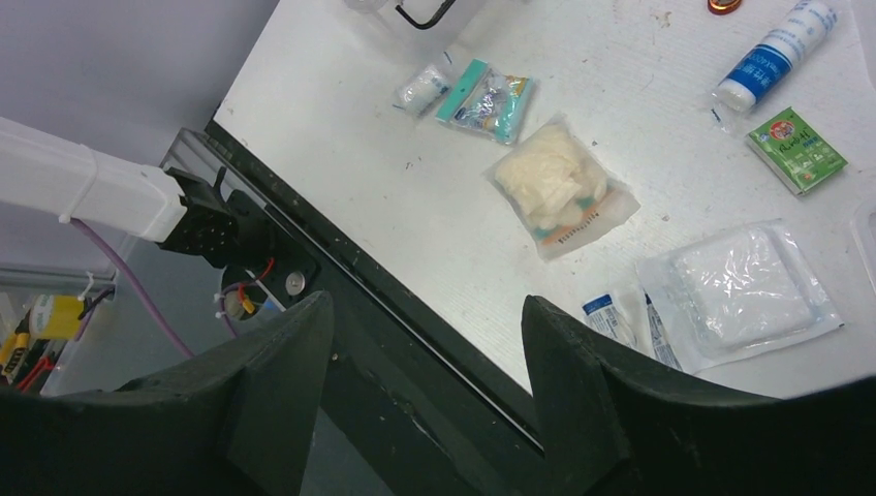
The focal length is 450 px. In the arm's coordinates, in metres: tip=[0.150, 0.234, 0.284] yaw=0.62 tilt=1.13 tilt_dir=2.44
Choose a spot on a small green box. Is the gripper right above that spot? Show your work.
Small green box: at (804, 160)
Going straight down, the gripper lands at: (579, 323)
Gap right in the image ≈ 0.170 m
Gap up in the image ≈ 0.114 m
Image right, in the arm's axes = (cos(yaw), sin(yaw)) = (cos(0.62), sin(0.62)) = (0.814, 0.581)
Image up, in the arm's axes = (-sin(yaw), cos(yaw)) = (-0.581, 0.814)
Move = gap right × image right + gap up × image up = 0.170 × (0.814, 0.581) + 0.114 × (-0.581, 0.814) = (0.072, 0.192) m
Target = tip + move = (0.150, 0.234) + (0.072, 0.192) = (0.222, 0.426) m
Length of the move = √(0.072² + 0.192²) = 0.205 m
Lined up (within 0.02 m)? 0.205 ≥ 0.02, so no
